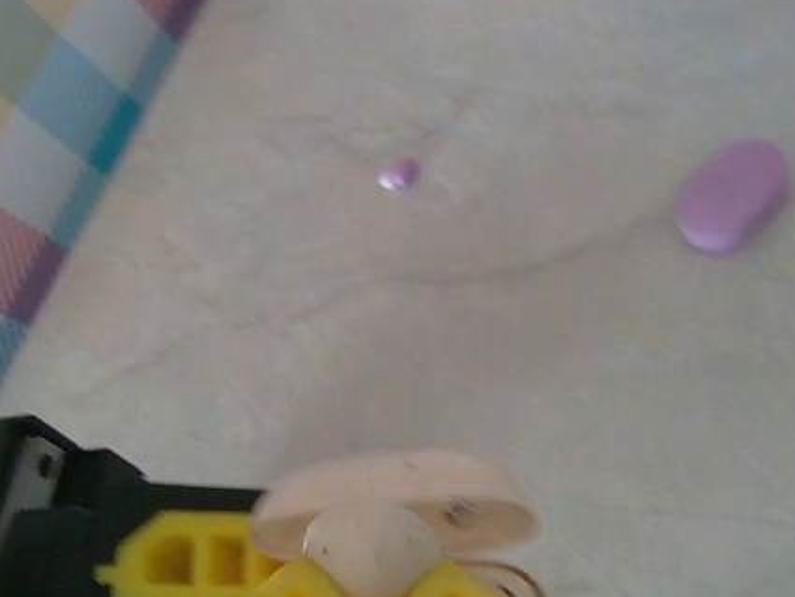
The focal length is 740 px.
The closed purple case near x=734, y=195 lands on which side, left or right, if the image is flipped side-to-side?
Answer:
Left
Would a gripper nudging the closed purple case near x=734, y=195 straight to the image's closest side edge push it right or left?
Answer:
Right
